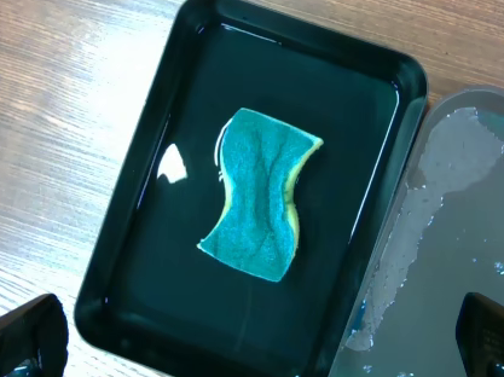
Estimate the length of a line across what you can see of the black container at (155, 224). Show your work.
Physical span ≈ 19.7 cm
Opposite edges: (124, 159), (373, 244)
Apparent span = √((373 − 124)² + (244 − 159)²) = 263 px
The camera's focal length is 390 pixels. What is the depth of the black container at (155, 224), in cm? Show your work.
Distance from the camera = focal length × physical span ÷ apparent span = 390 × 19.7 ÷ 263 = 29.2 cm
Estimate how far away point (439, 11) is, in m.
0.312
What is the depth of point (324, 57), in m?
0.309
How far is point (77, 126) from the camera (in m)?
0.322
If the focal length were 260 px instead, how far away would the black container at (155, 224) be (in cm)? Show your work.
Distance from the camera = focal length × physical span ÷ apparent span = 260 × 19.7 ÷ 263 = 19.5 cm
